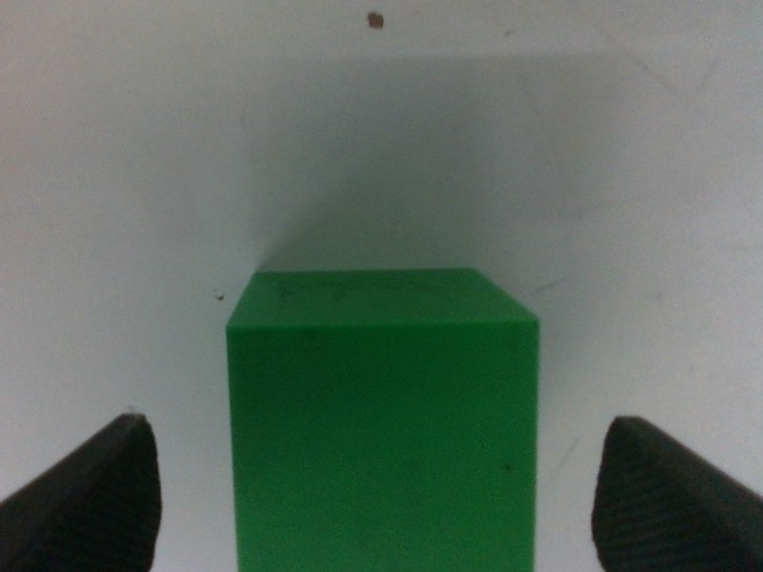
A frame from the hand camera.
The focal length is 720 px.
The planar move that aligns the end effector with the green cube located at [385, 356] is 0.001 metres right and 0.019 metres up.
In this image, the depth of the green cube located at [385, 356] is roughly 0.117 metres.
